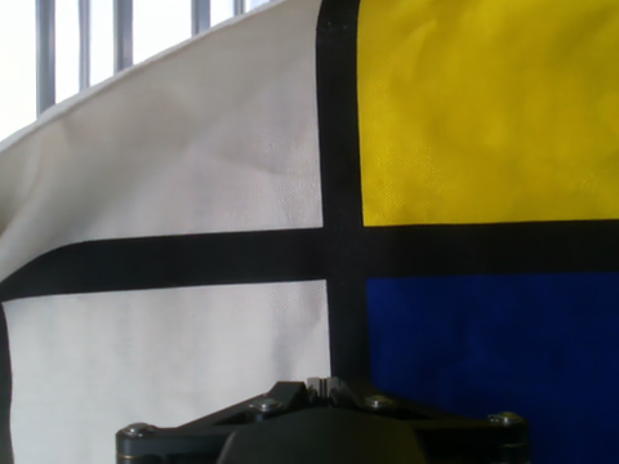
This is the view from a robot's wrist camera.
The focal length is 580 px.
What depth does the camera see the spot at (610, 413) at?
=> Around 297 millimeters.
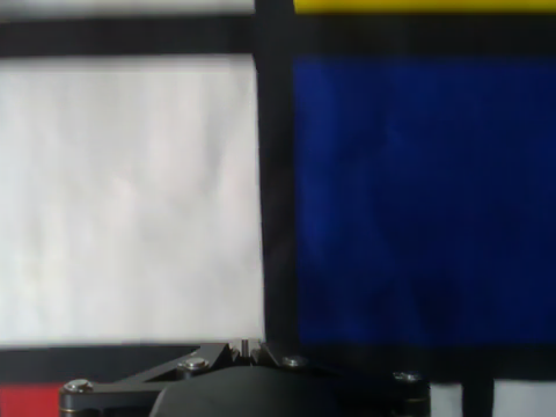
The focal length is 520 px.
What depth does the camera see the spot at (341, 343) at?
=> Around 317 millimeters.
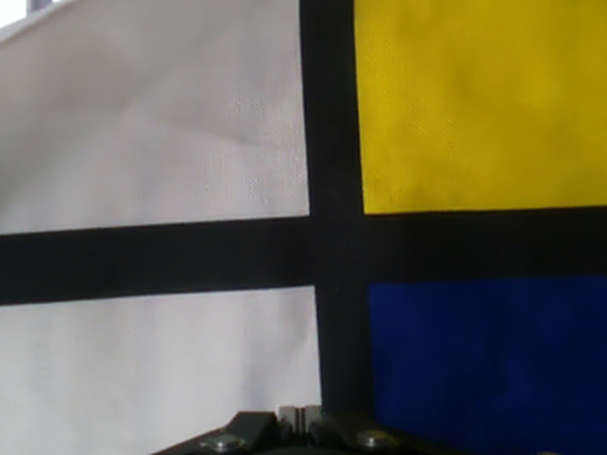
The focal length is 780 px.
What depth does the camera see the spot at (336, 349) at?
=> Around 304 millimeters.
